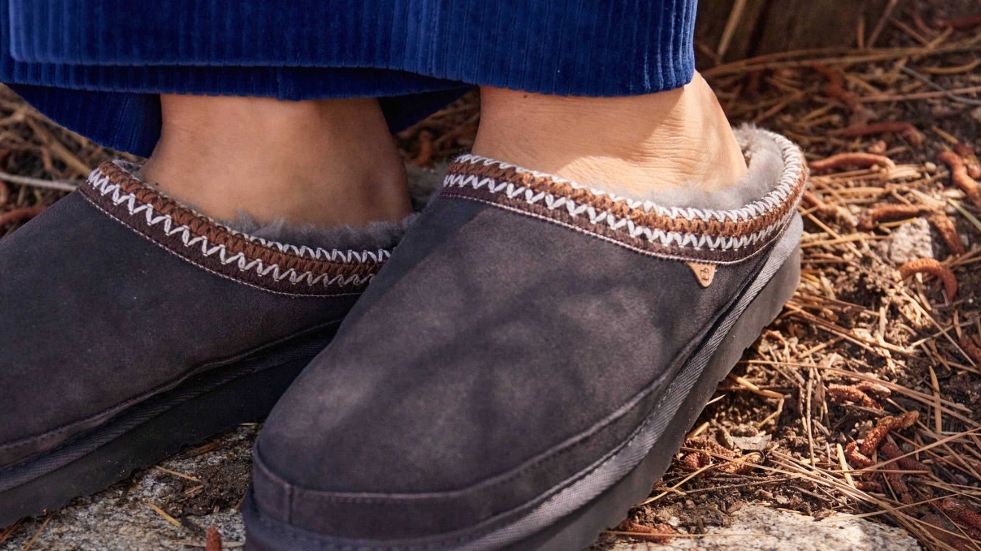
The span of the brown braided trim at (632,213) from edge to edge is 0.016 m.
The 3D distance between the slipper at (70,362) and the pair of grey suede slippers at (337,362) comes to 0.097 m.
